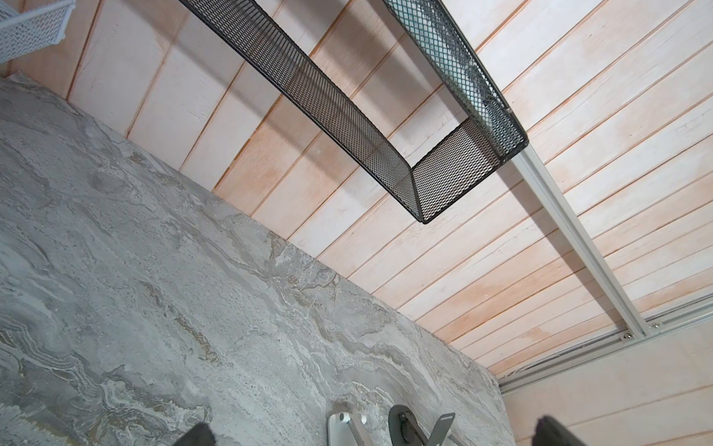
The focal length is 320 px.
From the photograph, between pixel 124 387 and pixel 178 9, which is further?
pixel 178 9

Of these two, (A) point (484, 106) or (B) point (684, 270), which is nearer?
(A) point (484, 106)

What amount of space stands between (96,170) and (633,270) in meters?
0.938

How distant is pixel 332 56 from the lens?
415 mm

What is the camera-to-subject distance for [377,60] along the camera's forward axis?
0.418 m

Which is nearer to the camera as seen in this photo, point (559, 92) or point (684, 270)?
point (559, 92)

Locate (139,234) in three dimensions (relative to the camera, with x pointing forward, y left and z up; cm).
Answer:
(40.5, 25.9, -1.5)

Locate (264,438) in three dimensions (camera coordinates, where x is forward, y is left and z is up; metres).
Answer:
(0.365, 0.107, -0.234)

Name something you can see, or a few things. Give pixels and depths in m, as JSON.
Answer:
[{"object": "desk", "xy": [94, 279], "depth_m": 0.345}]

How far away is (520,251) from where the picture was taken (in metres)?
0.618

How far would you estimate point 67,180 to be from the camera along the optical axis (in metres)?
0.384

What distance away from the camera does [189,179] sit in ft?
1.663

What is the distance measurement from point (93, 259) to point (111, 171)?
12.3 cm

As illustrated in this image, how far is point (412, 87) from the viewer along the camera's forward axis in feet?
1.434

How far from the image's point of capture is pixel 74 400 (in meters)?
0.280

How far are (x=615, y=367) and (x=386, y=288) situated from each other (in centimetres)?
62.5

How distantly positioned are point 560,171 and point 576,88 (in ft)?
0.405

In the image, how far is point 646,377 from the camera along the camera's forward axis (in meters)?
0.697
